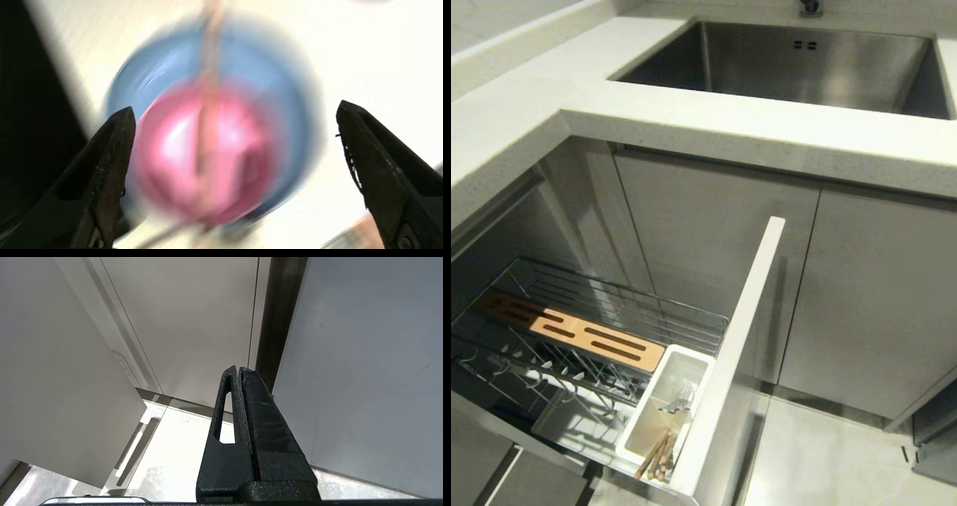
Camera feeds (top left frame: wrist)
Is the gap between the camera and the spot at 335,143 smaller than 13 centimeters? No.
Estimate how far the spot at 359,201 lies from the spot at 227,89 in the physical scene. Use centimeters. Around 15.4 centimeters, point to point.
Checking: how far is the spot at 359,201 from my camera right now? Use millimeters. Estimated at 245 millimeters.
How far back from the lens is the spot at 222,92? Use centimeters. Somewhere near 26.7 centimeters.
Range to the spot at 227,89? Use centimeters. It's 26.7 centimeters away.
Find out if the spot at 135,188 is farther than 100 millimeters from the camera Yes.
